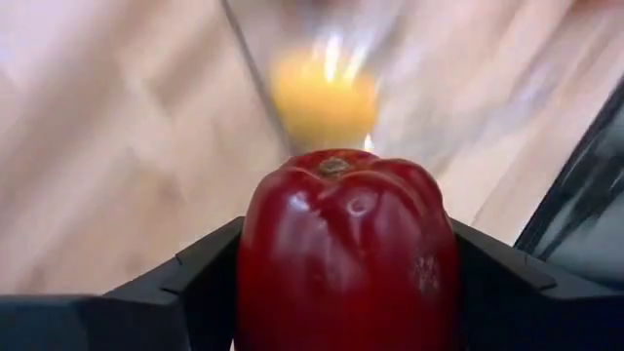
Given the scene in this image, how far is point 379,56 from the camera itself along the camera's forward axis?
0.921 feet

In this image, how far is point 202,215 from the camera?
24.9 cm

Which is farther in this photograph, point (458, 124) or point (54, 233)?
point (458, 124)

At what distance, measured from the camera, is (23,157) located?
0.223m

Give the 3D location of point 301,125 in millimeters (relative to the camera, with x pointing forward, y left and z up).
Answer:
(265, 10, 44)

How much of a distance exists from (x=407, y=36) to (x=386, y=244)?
0.269 m

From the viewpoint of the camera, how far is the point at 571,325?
5.5 cm

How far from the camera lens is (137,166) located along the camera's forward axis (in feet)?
0.782

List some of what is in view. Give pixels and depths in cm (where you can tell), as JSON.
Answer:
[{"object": "yellow lemon", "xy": [324, 99]}, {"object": "glossy red toy apple", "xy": [347, 255], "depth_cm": 6.7}]

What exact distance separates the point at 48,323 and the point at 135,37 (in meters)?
0.260

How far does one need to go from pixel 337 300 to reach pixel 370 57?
25.5 centimetres

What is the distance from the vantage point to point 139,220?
23.9 centimetres

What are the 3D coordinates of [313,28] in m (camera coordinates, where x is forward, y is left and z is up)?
(0.267, 0.000, 0.127)

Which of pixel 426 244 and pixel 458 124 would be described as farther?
pixel 458 124

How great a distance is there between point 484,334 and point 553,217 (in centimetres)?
31.0

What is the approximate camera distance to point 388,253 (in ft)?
0.227

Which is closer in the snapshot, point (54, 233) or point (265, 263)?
point (265, 263)

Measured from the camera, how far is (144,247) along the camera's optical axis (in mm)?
240
